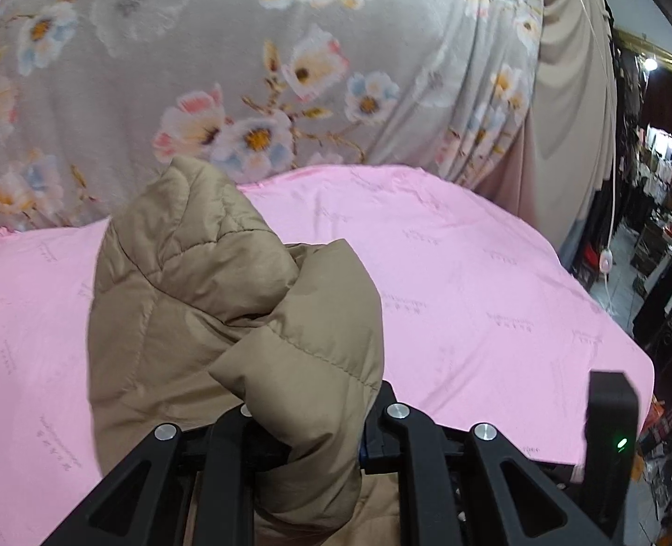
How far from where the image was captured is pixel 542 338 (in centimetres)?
39.7

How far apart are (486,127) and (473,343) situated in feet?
2.430

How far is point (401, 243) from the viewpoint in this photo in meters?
0.589

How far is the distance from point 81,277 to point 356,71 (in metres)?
0.775

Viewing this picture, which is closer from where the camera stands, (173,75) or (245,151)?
(173,75)

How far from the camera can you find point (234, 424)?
0.068 meters

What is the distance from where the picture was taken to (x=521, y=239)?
696 millimetres

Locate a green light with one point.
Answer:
(621, 444)

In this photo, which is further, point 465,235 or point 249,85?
point 465,235

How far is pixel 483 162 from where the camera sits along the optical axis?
2.720 ft

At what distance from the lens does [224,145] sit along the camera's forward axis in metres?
0.605

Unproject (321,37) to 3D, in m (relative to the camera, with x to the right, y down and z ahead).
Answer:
(-0.027, -0.540, 0.492)

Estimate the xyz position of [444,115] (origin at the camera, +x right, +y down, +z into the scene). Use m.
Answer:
(0.335, -0.485, 0.743)

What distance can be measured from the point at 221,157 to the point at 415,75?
569 mm

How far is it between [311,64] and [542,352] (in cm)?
75.0

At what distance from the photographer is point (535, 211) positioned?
87.7cm

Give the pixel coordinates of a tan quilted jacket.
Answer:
[213,304]

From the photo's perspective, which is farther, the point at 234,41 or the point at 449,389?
the point at 234,41

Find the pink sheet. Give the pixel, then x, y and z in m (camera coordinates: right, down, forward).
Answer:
(489,295), at (0.285, 0.040, 0.479)

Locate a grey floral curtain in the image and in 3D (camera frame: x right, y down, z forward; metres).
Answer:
(232, 71), at (-0.216, -0.436, 0.475)

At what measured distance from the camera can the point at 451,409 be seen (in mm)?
296
